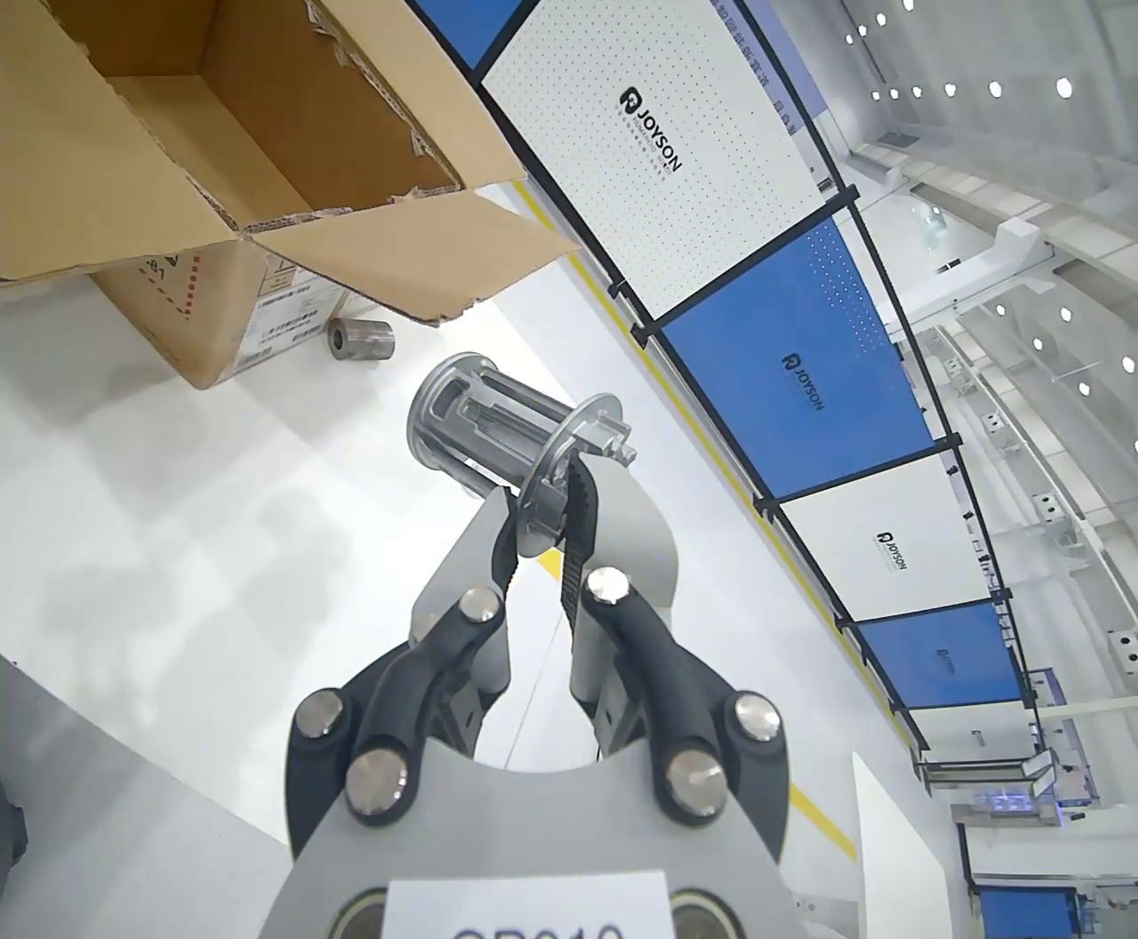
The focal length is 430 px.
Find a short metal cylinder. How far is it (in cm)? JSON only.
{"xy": [361, 341], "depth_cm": 41.6}
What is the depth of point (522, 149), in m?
2.124
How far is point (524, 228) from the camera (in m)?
0.352
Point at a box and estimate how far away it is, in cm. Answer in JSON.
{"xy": [235, 164], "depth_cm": 39.5}
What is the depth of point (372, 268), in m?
0.238
